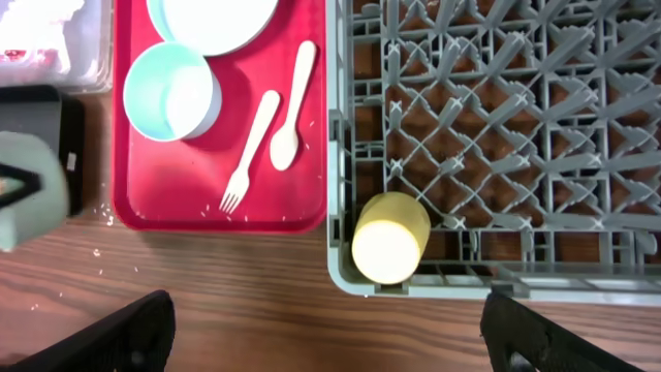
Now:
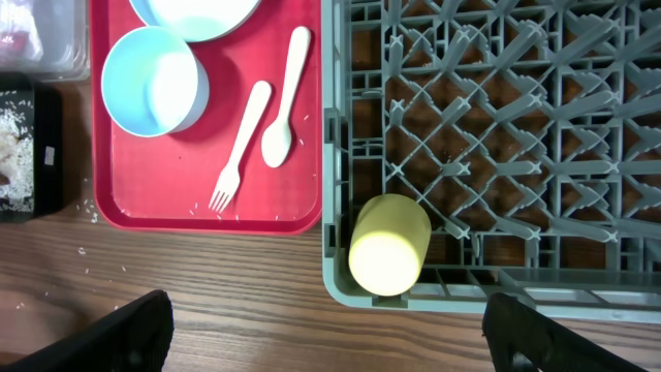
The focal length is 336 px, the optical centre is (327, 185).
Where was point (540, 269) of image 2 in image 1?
[536, 263]
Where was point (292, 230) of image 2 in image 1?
[298, 230]
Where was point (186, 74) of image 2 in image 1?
[201, 85]
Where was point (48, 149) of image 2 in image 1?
[70, 155]
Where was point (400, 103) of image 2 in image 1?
[398, 104]
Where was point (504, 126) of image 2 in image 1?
[497, 129]
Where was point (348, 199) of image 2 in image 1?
[351, 199]
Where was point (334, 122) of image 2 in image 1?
[337, 124]
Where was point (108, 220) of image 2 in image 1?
[123, 223]
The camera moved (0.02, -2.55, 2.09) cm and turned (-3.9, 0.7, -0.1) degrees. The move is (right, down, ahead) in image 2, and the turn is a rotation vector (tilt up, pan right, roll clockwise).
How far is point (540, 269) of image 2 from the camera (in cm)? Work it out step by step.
Match in image 1: (536, 263)
Lens distortion: small
With the camera's turn undone = (536, 263) rotated by (3.9, -0.7, 0.1) degrees = (528, 239)
Parallax in y = 239 - 269 = -30 px
Pixels from centre = 239 - 185 = 54 px
Depth = (focal length × move down - pixels from centre × move ahead) / parallax = (336 × (-2.55) - 54 × 2.09) / (-30) = (-856.8 - 112.86) / (-30) = -969.66 / (-30) = 32.3 cm
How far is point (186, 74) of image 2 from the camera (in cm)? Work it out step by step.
Match in image 1: (201, 85)
Lens distortion: small
With the camera's turn undone = (201, 85) rotated by (3.9, -0.7, 0.1) degrees = (194, 59)
Parallax in y = 59 - 74 = -15 px
Pixels from centre = 59 - 185 = -126 px
Depth = (focal length × move down - pixels from centre × move ahead) / parallax = (336 × (-2.55) - (-126) × 2.09) / (-15) = (-856.8 - (-263.34)) / (-15) = -593.46 / (-15) = 39.6 cm
